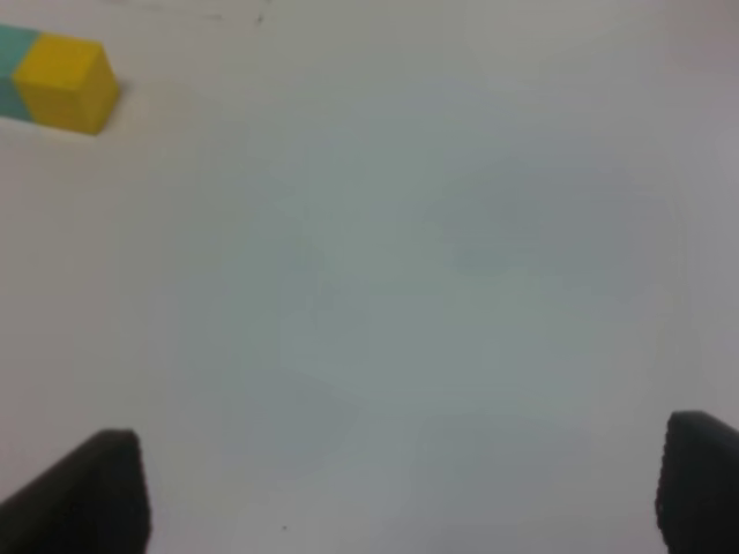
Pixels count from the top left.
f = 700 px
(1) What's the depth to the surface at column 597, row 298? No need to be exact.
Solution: 399 mm
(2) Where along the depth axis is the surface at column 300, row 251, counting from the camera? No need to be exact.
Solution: 406 mm
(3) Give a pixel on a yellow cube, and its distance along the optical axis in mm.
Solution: column 67, row 82, 412 mm
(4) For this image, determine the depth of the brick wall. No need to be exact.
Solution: I can't answer that: there isn't a brick wall in the photo.
